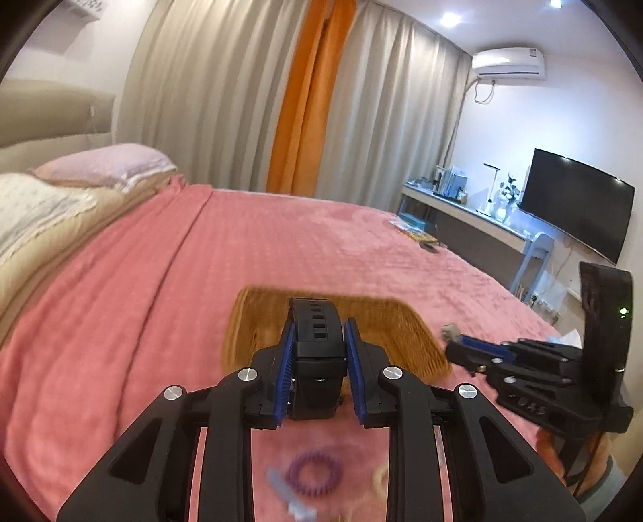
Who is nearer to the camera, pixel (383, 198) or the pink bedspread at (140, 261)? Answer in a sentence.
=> Pixel (383, 198) and the pink bedspread at (140, 261) differ in depth, and the closer of them is the pink bedspread at (140, 261).
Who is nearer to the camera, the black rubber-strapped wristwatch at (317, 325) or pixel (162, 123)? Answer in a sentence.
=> The black rubber-strapped wristwatch at (317, 325) and pixel (162, 123) differ in depth, and the closer of them is the black rubber-strapped wristwatch at (317, 325).
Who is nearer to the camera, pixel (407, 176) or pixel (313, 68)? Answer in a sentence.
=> Pixel (407, 176) and pixel (313, 68) differ in depth, and the closer of them is pixel (313, 68).
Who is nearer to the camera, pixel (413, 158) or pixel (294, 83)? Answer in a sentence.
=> Pixel (413, 158) and pixel (294, 83) differ in depth, and the closer of them is pixel (294, 83).
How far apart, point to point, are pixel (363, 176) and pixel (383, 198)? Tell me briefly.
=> Pixel (363, 176) and pixel (383, 198) are 1.1 ft apart.
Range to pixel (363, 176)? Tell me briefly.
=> Pixel (363, 176) appears at a camera distance of 6.8 ft.
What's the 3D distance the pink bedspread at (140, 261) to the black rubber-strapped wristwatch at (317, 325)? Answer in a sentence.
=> In the real scene, the pink bedspread at (140, 261) and the black rubber-strapped wristwatch at (317, 325) are separated by 1.6 ft, point to point.
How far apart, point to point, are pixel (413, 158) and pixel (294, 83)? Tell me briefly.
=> The Euclidean distance from pixel (413, 158) to pixel (294, 83) measures 4.3 ft.
